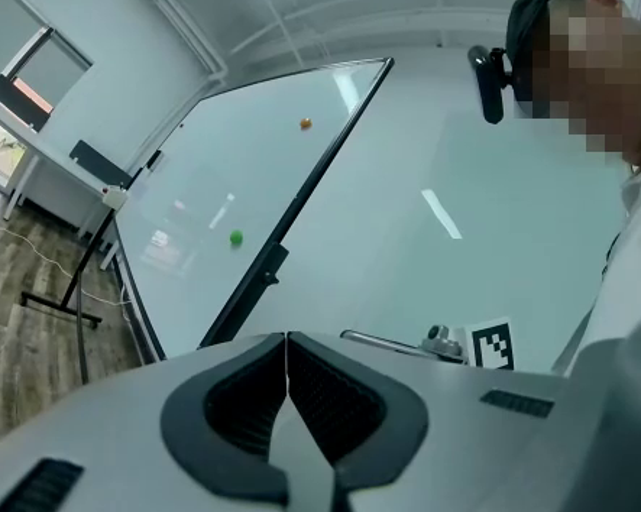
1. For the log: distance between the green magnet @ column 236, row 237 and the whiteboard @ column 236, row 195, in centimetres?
11.2
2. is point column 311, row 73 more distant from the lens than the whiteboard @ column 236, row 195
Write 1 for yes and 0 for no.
1
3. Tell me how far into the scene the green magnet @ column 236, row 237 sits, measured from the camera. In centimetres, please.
39.2
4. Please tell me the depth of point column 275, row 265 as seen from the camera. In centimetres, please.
36.1
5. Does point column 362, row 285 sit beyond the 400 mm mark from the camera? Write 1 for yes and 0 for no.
1
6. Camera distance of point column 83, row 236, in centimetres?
168.9
